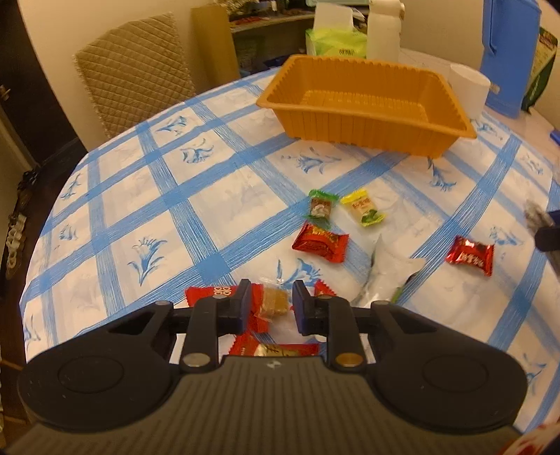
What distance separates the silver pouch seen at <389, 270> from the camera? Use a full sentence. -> Looking through the camera, the silver pouch seen at <389, 270> is about 0.199 metres away.
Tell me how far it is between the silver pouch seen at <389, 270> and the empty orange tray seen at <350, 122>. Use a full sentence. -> The distance separating the silver pouch seen at <389, 270> and the empty orange tray seen at <350, 122> is roughly 0.177 metres.
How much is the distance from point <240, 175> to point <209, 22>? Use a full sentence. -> Point <209, 22> lies at a distance from point <240, 175> of about 0.913 metres.
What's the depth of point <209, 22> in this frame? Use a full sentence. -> Seen from the camera, point <209, 22> lies at a depth of 0.800 metres.
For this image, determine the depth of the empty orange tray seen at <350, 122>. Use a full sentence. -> The distance from the camera to the empty orange tray seen at <350, 122> is 0.282 metres.
